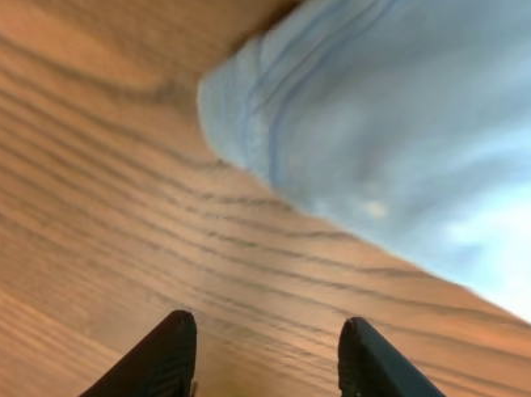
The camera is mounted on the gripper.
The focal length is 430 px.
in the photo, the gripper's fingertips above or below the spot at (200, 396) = above
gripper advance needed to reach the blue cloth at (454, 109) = 45 millimeters
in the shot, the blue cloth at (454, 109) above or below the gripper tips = above
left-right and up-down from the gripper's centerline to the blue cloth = right 52 millimeters, up 39 millimeters
